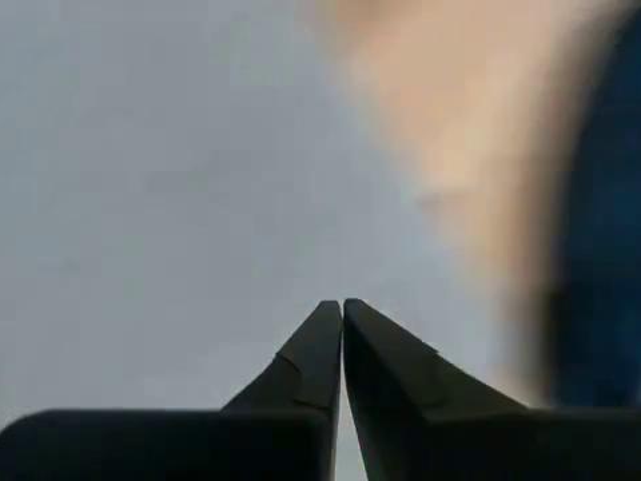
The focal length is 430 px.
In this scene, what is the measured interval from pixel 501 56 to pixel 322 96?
0.153 meters

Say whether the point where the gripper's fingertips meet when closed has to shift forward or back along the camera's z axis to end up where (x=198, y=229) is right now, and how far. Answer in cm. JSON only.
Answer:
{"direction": "forward", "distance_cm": 8.4}

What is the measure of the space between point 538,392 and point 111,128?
0.368m

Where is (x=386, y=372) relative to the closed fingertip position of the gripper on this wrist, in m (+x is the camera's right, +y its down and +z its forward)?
(0.006, 0.002, -0.040)

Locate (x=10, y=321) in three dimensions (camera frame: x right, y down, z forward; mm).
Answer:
(-118, 31, 156)

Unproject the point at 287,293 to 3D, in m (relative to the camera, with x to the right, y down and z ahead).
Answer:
(-0.017, 0.027, 0.222)

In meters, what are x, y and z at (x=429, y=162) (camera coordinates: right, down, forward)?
(0.067, -0.048, 0.272)

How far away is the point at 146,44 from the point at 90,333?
122 millimetres

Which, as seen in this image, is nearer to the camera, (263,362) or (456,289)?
(263,362)

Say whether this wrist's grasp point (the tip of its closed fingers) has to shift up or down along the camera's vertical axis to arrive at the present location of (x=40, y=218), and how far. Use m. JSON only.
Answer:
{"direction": "up", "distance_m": 0.028}

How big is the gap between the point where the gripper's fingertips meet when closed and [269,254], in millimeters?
110

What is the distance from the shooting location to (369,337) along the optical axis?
0.269 ft

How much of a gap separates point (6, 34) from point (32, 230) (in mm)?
71

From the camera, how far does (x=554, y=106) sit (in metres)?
0.339

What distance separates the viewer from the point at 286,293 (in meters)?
0.222

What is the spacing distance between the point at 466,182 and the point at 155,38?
207mm

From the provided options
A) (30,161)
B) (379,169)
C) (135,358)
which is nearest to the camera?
(30,161)

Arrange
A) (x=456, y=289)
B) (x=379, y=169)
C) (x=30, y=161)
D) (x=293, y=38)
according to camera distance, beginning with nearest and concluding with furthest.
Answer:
(x=30, y=161)
(x=293, y=38)
(x=379, y=169)
(x=456, y=289)

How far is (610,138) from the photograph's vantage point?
345 millimetres

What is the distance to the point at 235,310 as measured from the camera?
0.207 m

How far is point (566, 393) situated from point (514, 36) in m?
0.281

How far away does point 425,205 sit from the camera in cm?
27.2

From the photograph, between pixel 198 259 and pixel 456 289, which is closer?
pixel 198 259

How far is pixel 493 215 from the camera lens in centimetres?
31.0

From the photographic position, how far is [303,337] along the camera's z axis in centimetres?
8.1

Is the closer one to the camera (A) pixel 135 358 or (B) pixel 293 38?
(A) pixel 135 358

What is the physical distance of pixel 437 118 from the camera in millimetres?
272
